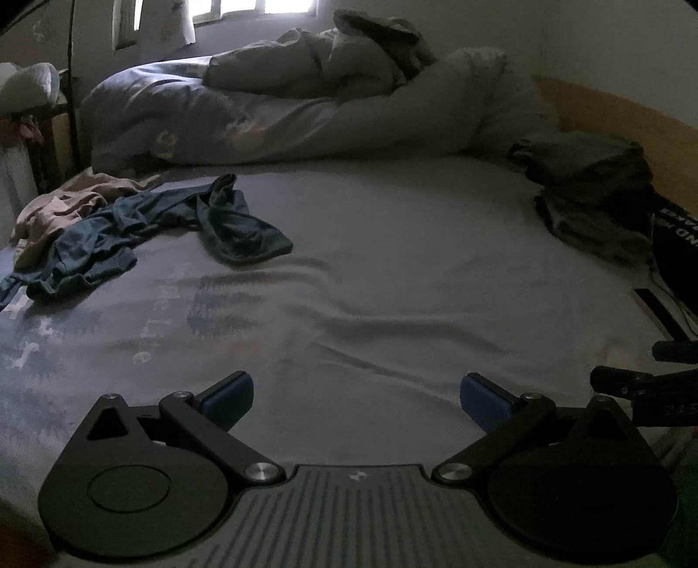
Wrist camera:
Q1. Quick one: depth of the spot at [310, 427], in meters? Just the number.
A1. 0.227

Q2. What's the camera's distance to the spot at [424, 389], in meters? Just the number.
A2. 0.261

Q3. The spot at [362, 410] vs the spot at [133, 166], which is nearer the lens?
A3. spot at [362, 410]

